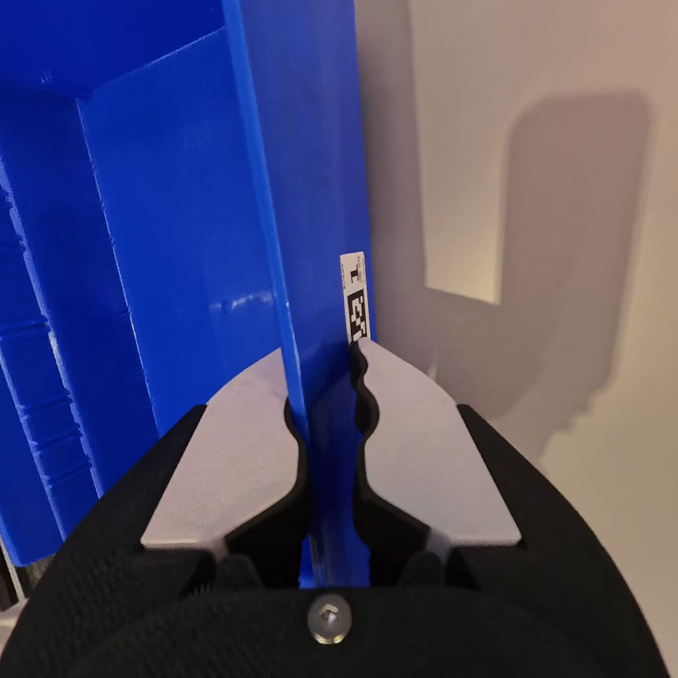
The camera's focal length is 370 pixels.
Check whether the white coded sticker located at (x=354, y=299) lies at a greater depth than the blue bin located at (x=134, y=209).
No
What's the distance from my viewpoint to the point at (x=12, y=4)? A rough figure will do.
0.16 meters
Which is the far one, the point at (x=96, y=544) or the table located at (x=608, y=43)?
The table located at (x=608, y=43)
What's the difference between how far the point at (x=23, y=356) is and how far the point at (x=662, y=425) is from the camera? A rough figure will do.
0.04 meters
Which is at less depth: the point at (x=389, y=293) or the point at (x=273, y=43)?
The point at (x=273, y=43)
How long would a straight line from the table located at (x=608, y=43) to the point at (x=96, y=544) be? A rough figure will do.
0.22 meters
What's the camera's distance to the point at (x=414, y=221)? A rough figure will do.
0.19 meters
